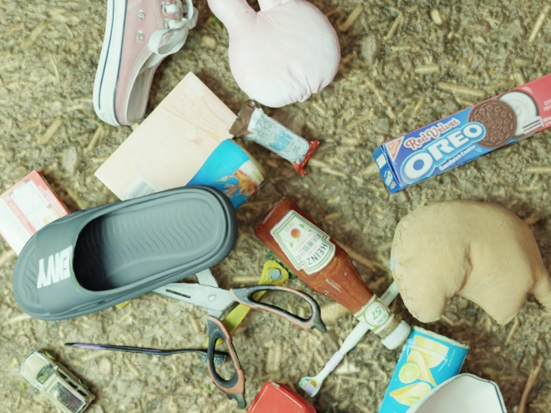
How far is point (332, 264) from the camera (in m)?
0.82
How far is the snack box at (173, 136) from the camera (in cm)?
85.6
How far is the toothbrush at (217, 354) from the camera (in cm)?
88.2
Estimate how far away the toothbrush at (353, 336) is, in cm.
88.2
